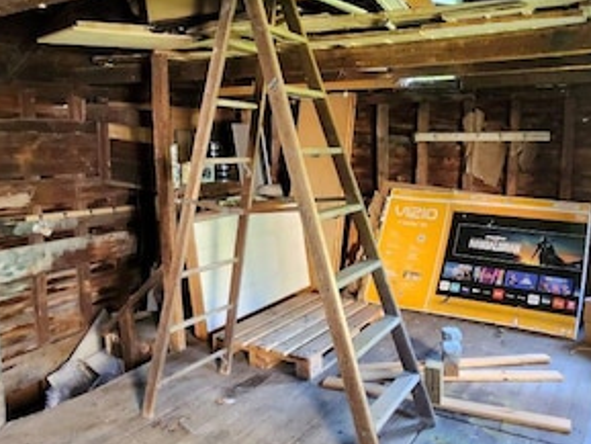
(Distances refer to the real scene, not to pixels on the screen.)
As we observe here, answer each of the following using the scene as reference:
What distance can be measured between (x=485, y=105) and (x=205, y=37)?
2.73 meters

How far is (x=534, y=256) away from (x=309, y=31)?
268cm

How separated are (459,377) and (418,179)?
2131 millimetres

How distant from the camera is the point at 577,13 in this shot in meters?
1.91

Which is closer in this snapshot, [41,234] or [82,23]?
[82,23]

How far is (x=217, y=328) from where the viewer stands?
11.9 feet

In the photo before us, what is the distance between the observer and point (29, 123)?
3.73 meters

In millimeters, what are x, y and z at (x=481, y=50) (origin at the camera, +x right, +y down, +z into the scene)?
(932, -857, 2406)

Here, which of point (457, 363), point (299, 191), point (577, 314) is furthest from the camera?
point (577, 314)

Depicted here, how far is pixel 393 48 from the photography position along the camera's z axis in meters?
2.70

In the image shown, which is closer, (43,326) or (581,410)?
(581,410)

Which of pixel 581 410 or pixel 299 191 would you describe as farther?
pixel 581 410

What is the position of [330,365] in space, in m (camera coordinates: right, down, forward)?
(0.23, 0.84, 3.19)

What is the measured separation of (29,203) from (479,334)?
334 centimetres

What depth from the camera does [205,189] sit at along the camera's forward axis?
421 centimetres

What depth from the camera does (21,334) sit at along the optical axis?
390 centimetres

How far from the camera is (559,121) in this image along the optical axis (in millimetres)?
4036

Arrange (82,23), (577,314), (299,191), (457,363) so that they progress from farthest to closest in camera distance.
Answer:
(577,314)
(457,363)
(82,23)
(299,191)

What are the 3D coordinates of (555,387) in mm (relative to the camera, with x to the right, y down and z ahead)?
(1493, 926, 2911)

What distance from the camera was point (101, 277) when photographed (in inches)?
173

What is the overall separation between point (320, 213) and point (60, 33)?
1.55m

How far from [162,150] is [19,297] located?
5.00ft

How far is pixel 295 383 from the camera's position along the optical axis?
9.87ft
